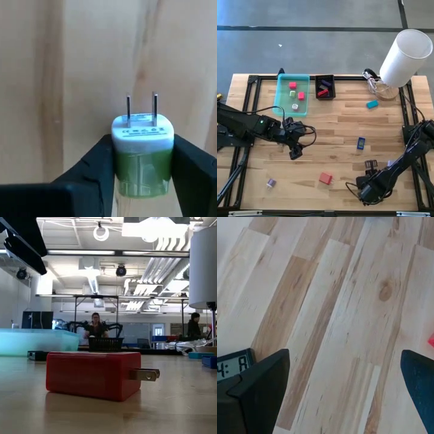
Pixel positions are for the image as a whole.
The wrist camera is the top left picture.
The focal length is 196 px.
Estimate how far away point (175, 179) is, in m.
0.09
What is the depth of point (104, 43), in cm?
10.0
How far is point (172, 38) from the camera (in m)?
0.10
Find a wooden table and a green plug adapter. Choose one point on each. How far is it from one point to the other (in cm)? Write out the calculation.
Wooden table: pixel (1, 90), depth ≈ 10.1 cm
Green plug adapter: pixel (143, 158), depth ≈ 8.7 cm
Difference in the image plane ≈ 7.9 cm
Depth difference = 10.1 - 8.7 = 1.4 cm
Distance = √(difference in the image plane² + depth difference²) = √(7.9² + 1.4²) = 8.0 cm
